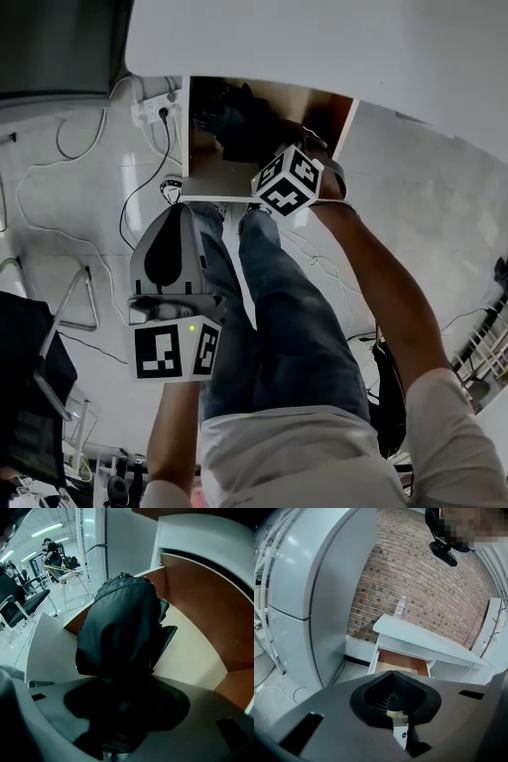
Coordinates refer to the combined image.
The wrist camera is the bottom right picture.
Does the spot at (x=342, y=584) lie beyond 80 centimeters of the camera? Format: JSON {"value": false}
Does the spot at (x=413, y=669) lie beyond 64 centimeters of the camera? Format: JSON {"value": false}
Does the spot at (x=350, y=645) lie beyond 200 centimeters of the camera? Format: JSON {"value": false}
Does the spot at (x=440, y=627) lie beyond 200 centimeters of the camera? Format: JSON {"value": false}
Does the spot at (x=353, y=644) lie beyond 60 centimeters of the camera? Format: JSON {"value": true}
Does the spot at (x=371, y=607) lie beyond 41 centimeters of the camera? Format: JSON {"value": true}
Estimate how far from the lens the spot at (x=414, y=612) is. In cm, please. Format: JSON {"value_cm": 74.2}
